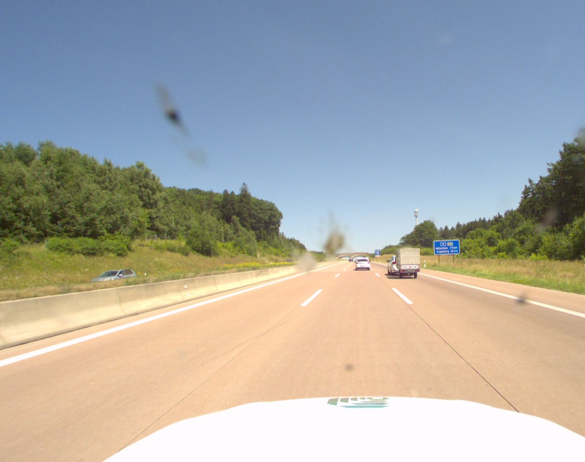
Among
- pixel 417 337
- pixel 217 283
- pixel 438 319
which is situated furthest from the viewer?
pixel 217 283

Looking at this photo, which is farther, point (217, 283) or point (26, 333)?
point (217, 283)

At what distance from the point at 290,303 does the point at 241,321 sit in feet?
11.7

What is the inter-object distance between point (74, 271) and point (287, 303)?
38.7 meters

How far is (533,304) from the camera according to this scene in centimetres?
1018

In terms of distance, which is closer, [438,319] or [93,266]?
[438,319]

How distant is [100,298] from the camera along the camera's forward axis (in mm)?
10498

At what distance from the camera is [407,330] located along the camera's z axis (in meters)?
7.42

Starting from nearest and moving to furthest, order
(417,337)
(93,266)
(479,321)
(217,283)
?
1. (417,337)
2. (479,321)
3. (217,283)
4. (93,266)

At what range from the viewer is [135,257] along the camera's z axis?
200ft

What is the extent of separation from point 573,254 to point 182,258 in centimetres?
6480

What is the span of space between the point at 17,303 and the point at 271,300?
740 centimetres

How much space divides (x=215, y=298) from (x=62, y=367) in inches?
389

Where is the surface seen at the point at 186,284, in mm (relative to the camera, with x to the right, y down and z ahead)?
(-3898, 2089, 15310)

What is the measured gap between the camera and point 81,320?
9.58m

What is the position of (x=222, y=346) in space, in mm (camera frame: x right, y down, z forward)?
(-1166, 2044, 6872)

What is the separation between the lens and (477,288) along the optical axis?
16007 millimetres

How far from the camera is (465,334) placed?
666 cm

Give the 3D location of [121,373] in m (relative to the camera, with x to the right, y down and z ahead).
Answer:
(-2.30, 1.96, 5.56)

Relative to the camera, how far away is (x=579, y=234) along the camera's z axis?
4169 cm

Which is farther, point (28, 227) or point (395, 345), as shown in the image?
point (28, 227)

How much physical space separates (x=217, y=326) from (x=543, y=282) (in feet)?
54.8

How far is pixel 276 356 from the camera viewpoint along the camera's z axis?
19.5ft
